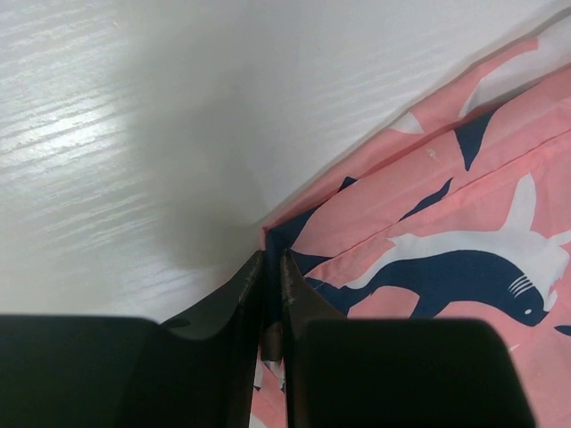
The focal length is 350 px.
Compare the depth of pixel (332, 111) and the point at (446, 232). Which is farther? -> The point at (446, 232).
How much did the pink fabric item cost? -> Can't tell from the photo
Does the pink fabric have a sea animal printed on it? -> Yes, it has a dark blue and white sea animal printed on it.
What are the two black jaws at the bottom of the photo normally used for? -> Gripping and holding things
